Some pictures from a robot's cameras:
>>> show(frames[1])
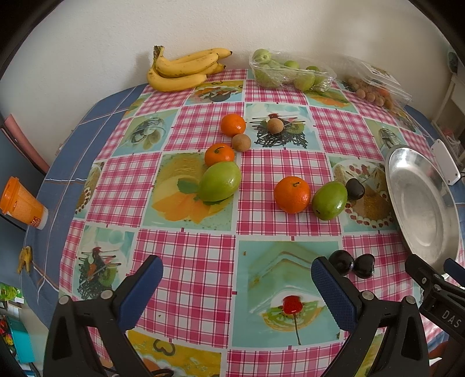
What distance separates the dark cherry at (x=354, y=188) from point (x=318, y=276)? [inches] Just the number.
5.8

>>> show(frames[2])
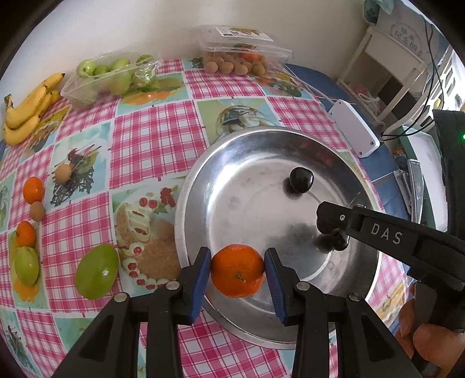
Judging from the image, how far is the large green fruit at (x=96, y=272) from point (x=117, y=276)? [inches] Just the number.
1.2

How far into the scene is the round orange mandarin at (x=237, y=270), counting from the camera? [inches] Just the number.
4.3

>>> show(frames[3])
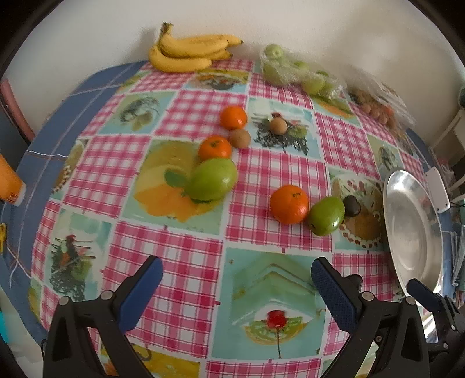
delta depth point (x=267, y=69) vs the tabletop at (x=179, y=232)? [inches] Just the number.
3.8

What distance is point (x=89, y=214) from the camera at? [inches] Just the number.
6.6

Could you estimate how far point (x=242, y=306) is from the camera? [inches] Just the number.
5.8

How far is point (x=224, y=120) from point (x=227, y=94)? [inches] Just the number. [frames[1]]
5.4

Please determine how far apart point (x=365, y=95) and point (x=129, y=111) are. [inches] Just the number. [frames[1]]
23.6

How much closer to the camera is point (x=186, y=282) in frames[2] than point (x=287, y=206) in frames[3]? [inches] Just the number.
3.2

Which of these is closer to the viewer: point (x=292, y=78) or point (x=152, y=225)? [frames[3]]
point (x=152, y=225)

